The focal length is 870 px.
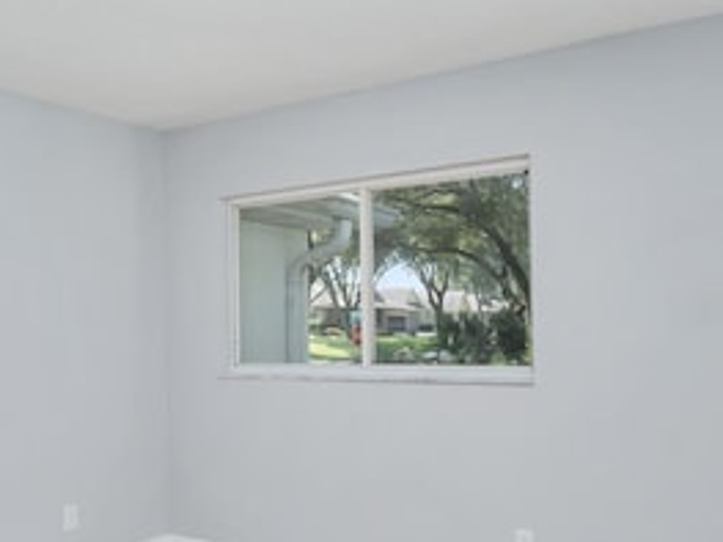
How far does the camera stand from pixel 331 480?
4.16m

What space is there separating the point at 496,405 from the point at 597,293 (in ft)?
2.11

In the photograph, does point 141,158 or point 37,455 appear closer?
point 37,455

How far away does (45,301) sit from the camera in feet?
13.6

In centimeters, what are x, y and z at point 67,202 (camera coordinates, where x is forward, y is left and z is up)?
(431, 149, 34)

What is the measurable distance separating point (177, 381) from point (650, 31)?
292cm

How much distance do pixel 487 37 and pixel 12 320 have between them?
97.0 inches

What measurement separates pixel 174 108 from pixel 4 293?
1.27 meters

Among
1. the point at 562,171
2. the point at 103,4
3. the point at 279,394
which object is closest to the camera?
the point at 103,4

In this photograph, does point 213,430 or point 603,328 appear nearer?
point 603,328

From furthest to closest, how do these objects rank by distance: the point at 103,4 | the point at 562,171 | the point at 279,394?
1. the point at 279,394
2. the point at 562,171
3. the point at 103,4

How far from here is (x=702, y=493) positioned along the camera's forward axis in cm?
326

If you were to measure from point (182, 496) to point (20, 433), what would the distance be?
42.0 inches

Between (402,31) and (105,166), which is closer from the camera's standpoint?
(402,31)

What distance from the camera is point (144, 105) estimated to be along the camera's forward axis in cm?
437

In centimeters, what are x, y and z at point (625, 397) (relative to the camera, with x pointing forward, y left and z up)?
(344, -103, -50)

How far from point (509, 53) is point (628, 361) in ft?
4.46

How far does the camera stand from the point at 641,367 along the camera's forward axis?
3.41 metres

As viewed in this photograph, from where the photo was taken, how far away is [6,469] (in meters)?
3.88

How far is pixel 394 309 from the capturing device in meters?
4.22

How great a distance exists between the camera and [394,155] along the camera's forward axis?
4.11 meters

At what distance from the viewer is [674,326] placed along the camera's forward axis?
3.36 m

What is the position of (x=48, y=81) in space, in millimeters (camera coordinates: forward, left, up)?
(3925, 1432, 854)
